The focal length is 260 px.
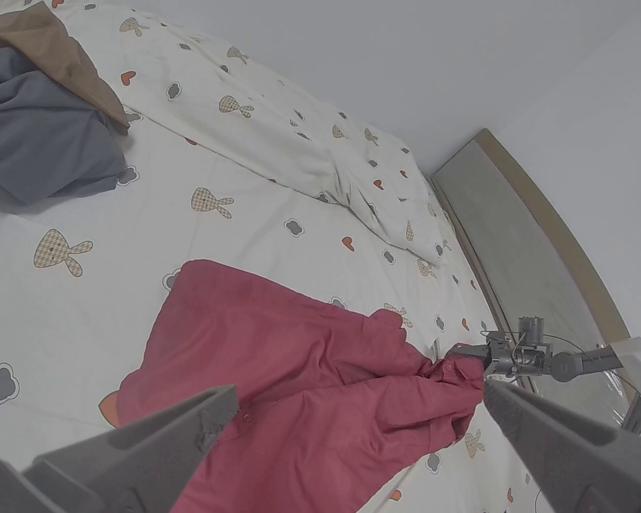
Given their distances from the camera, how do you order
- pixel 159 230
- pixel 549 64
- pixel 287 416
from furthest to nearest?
pixel 549 64, pixel 159 230, pixel 287 416

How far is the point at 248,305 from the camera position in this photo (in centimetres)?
38.1

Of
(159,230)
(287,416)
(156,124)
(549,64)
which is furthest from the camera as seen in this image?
(549,64)

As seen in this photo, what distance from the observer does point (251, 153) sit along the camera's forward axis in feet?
1.914

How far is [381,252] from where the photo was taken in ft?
2.268

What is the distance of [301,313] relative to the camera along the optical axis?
40.3 centimetres

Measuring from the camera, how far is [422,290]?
0.701 metres

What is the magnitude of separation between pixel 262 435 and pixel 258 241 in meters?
0.323

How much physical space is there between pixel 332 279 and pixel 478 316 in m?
0.626

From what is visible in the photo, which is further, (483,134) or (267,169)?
(483,134)

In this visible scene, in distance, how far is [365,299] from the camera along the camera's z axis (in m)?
0.558

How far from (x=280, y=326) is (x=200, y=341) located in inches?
4.54

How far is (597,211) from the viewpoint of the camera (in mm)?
703

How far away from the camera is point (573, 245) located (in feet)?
2.394

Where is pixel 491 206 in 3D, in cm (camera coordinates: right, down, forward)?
(75.9, -22.9, 101.3)

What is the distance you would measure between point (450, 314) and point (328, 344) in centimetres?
48.6

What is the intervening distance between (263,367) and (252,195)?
35.2 cm

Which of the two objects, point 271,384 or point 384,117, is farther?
point 384,117

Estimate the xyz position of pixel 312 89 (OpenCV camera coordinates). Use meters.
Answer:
(-0.047, -0.655, 0.931)

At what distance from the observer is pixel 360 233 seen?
2.256 feet

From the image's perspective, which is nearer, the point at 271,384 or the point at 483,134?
the point at 271,384

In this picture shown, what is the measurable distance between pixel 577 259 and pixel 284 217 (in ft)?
3.401

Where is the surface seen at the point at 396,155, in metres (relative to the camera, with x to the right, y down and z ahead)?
(0.313, -0.429, 1.031)
